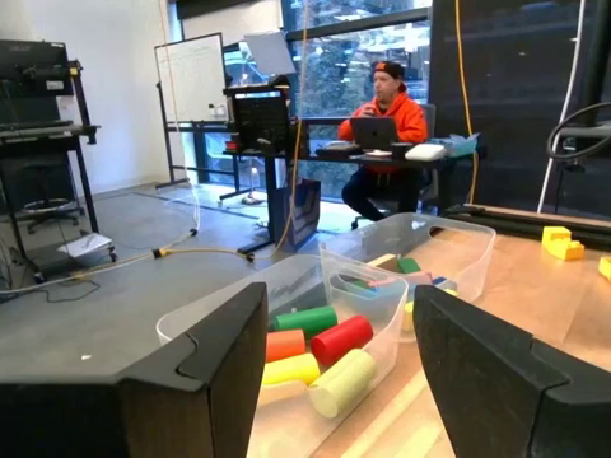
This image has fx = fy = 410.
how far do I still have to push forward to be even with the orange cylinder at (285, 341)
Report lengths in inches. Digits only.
8.9
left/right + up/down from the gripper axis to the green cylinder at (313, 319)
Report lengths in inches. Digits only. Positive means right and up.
[0.3, -6.5]
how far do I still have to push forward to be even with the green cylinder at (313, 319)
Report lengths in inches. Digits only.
10.2
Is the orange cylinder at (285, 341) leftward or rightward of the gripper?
left
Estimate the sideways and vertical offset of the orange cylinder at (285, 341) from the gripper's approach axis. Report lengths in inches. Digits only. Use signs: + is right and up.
[-0.7, -6.6]
